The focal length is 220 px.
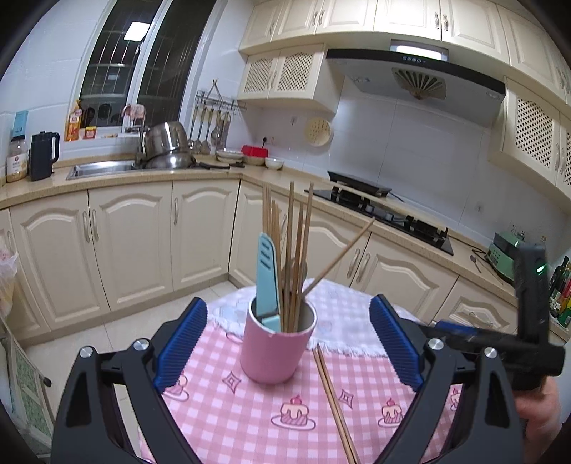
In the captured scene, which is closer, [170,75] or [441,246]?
[441,246]

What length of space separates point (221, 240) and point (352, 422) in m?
1.267

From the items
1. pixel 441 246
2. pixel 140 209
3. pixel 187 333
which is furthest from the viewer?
pixel 140 209

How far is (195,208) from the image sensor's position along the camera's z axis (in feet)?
3.587

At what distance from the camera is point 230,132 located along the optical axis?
1.652 metres

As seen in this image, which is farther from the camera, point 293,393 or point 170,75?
point 170,75

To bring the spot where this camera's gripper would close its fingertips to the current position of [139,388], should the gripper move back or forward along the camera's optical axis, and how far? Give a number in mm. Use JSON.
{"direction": "back", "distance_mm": 83}

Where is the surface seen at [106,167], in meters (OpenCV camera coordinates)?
(-0.988, -0.388, 0.850)

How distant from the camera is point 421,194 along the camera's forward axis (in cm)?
115.4

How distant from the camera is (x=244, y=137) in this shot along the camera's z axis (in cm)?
178.3

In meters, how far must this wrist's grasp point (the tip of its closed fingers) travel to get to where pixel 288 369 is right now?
0.174

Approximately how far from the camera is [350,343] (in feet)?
1.122

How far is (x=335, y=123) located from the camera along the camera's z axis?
139.3 centimetres

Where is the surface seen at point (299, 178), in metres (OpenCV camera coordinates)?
(0.086, -0.434, 1.541)

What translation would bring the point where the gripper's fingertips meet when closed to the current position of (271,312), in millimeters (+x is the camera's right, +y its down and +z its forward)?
(-19, 55, 127)

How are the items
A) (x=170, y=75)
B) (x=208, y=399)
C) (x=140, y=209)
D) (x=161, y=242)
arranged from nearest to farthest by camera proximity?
(x=208, y=399) < (x=140, y=209) < (x=161, y=242) < (x=170, y=75)

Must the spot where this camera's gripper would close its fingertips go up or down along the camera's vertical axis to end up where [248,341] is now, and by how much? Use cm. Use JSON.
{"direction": "down", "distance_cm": 8.5}

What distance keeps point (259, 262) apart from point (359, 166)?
132.7cm

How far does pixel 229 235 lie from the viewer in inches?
54.51

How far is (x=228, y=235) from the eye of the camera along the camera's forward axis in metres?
1.378

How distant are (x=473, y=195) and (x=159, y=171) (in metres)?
1.691

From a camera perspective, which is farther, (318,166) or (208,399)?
(318,166)

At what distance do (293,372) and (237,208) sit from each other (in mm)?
1152

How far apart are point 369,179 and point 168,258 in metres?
1.315

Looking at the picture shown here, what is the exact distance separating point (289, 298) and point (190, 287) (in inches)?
47.77

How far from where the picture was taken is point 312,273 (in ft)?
3.466

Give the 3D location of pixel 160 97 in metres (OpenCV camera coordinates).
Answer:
(-0.915, -1.016, 1.133)
